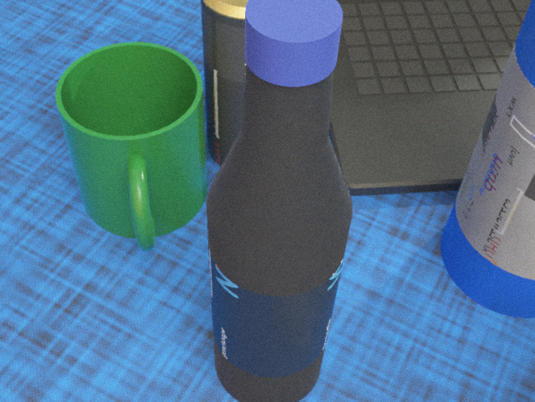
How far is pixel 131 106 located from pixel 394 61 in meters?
0.210

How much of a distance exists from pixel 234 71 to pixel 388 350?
0.599 feet

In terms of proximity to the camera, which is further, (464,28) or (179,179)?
(464,28)

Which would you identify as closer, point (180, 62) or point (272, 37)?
point (272, 37)

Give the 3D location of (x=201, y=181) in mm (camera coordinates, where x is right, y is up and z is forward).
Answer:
(-42, 12, 444)

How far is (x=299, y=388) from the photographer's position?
1.194 ft

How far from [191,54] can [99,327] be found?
24.9 cm

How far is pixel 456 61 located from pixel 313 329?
30.6 cm

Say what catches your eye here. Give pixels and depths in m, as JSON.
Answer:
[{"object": "bottle", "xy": [279, 208], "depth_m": 0.256}]

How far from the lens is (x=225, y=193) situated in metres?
0.267

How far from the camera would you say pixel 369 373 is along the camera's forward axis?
0.390 metres

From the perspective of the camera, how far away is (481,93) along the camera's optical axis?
523mm

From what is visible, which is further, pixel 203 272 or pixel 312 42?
pixel 203 272

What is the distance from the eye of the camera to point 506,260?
1.257 feet

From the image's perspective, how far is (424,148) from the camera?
0.485 meters

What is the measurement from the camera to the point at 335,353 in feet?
1.304

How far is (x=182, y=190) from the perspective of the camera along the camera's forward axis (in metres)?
0.426

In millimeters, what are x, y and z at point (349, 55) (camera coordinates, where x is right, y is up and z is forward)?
(63, 112, 544)
